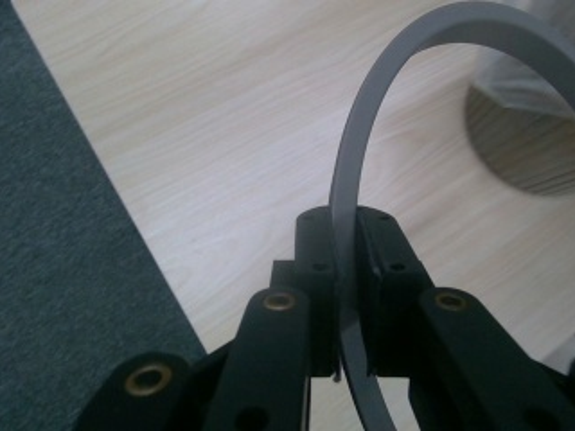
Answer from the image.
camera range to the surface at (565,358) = 36.3 centimeters
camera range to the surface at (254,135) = 39.1 centimeters
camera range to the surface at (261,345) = 6.1 centimeters
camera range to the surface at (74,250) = 103.1 centimeters
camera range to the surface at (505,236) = 38.6 centimeters
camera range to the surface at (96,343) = 98.8 centimeters
